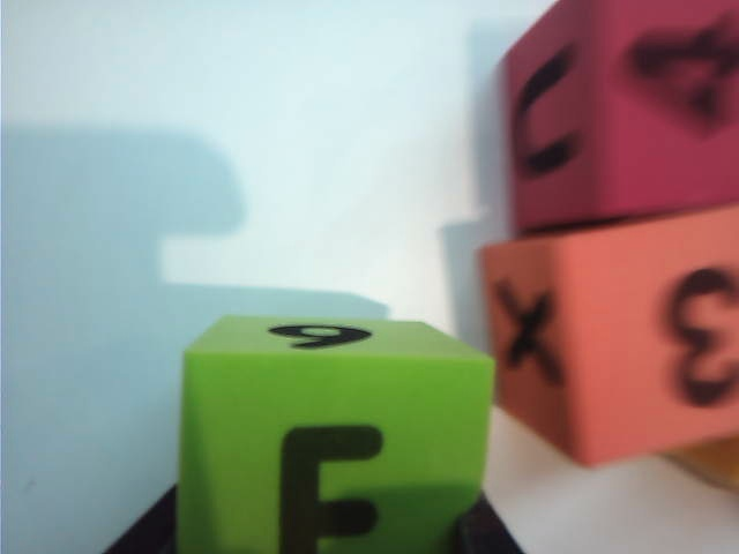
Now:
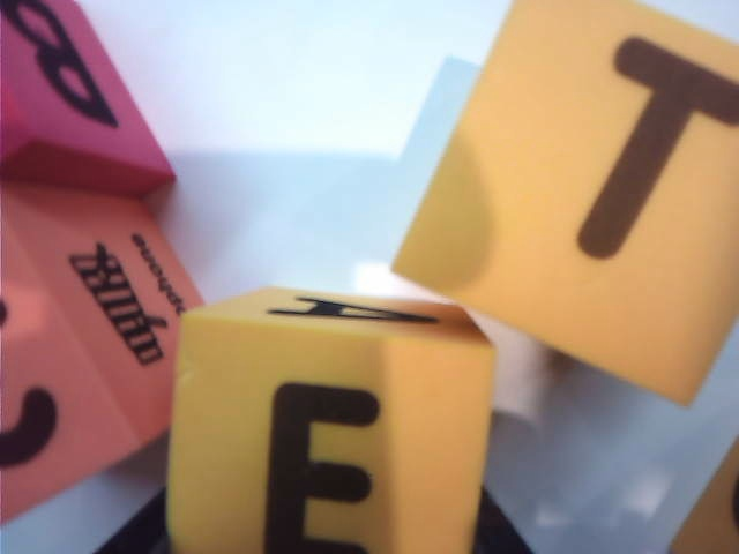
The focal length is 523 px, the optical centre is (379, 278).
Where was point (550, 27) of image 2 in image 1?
out of view
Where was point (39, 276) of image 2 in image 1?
out of view
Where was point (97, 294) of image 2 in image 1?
out of view
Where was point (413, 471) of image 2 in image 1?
out of view
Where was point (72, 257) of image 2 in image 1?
out of view
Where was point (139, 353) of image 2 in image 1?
out of view
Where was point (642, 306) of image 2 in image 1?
out of view
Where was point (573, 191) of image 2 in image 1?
out of view
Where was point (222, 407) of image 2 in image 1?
out of view
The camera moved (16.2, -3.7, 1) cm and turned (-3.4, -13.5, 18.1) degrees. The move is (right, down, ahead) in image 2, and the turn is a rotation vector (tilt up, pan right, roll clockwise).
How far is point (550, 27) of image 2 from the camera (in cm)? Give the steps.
Match in image 1: out of view, so can't triangulate
Depth ≈ 7.7 cm
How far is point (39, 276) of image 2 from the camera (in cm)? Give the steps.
Match in image 1: out of view, so can't triangulate
Depth ≈ 8.3 cm
